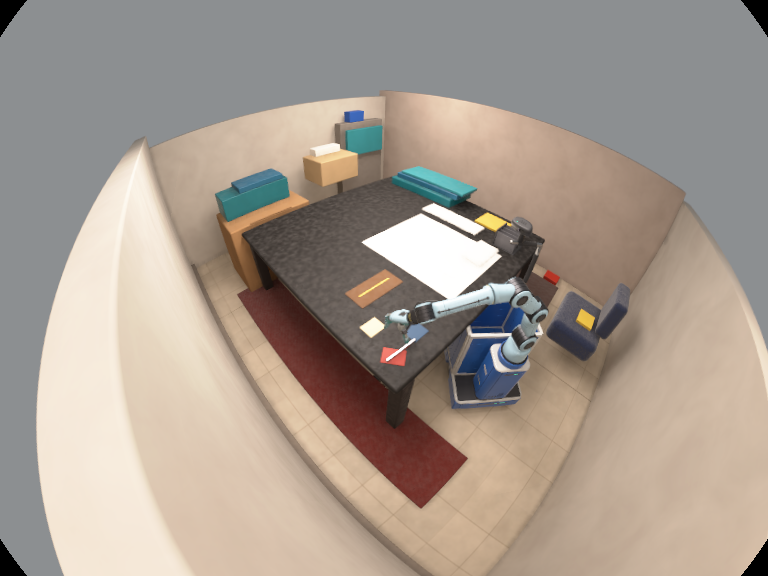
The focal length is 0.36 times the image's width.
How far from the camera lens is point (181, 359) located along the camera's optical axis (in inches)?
15.96

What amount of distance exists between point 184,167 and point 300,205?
1519 mm

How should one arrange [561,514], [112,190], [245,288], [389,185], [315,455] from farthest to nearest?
[389,185], [245,288], [315,455], [561,514], [112,190]

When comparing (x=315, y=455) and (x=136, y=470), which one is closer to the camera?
(x=136, y=470)

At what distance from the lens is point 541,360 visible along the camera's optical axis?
2.267 meters

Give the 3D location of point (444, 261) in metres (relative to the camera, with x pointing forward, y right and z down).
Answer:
(2.077, 0.463, -0.203)

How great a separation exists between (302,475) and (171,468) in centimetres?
102.6

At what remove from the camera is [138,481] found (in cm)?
9.8

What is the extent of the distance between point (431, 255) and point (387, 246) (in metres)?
0.358

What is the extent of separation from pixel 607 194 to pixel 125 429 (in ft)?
11.647

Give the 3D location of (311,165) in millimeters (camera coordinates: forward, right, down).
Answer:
(3038, -875, -1479)

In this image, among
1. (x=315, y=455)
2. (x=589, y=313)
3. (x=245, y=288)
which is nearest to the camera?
(x=315, y=455)

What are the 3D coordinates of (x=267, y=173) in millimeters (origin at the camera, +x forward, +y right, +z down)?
(2596, -1241, -1220)

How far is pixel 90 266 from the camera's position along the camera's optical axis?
0.254 meters

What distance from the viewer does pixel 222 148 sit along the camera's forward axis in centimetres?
257.1

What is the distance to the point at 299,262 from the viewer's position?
6.665ft

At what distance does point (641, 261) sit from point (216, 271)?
5.138 metres

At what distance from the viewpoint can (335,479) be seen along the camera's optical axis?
60.81 inches

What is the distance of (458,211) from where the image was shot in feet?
8.938

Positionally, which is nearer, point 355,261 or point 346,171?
point 355,261

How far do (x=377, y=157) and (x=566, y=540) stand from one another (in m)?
4.892

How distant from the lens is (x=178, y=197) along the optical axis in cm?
247.6

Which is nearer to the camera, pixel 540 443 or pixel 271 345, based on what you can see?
pixel 540 443
